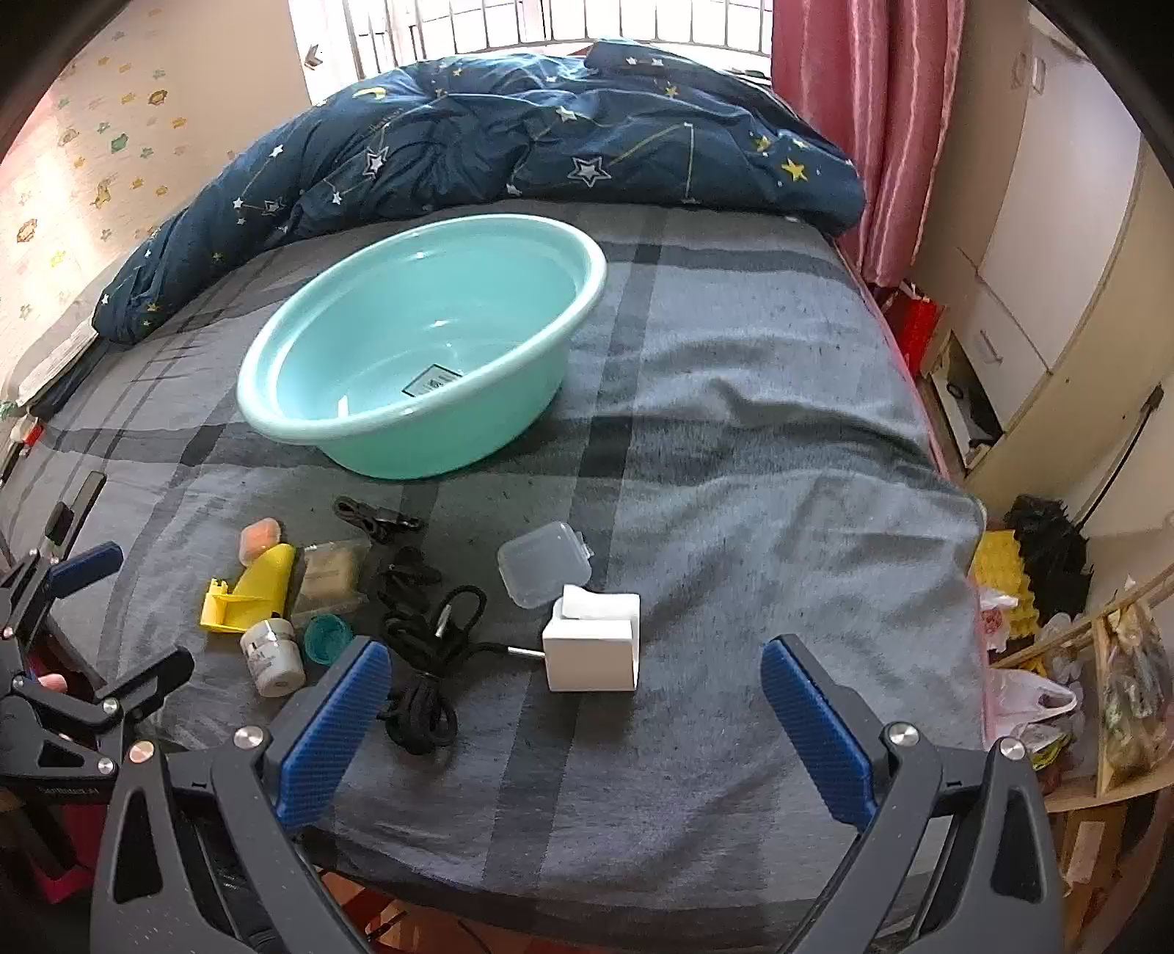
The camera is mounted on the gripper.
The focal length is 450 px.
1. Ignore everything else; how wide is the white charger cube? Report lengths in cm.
I'd put it at 4.0 cm.
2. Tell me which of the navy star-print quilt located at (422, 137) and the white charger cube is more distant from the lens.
The navy star-print quilt is the farther one.
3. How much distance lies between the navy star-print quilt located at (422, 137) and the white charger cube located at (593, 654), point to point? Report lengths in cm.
Around 71.7 cm, point to point.
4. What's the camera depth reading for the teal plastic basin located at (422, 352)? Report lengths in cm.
The camera is 37.3 cm from the teal plastic basin located at (422, 352).
